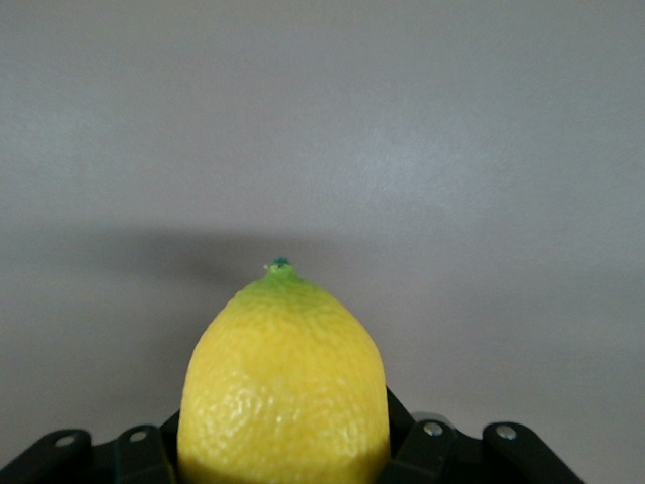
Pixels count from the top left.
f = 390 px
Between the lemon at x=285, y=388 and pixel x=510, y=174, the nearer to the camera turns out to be the lemon at x=285, y=388.
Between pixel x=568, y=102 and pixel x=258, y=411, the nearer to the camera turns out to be pixel x=258, y=411.
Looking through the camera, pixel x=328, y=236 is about 0.26 m away.
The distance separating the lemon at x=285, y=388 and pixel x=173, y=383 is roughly 0.21 m.
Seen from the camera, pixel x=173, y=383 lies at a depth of 0.27 m.
